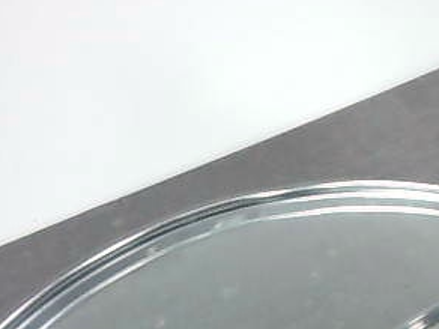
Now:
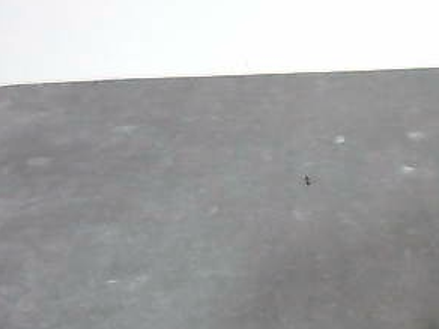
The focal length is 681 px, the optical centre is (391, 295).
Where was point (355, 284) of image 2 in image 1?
out of view
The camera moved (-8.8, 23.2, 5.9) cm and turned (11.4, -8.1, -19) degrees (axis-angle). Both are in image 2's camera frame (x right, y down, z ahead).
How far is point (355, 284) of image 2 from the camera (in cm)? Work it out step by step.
Same point in image 1: out of view, so can't triangulate
Estimated depth ≈ 39.3 cm
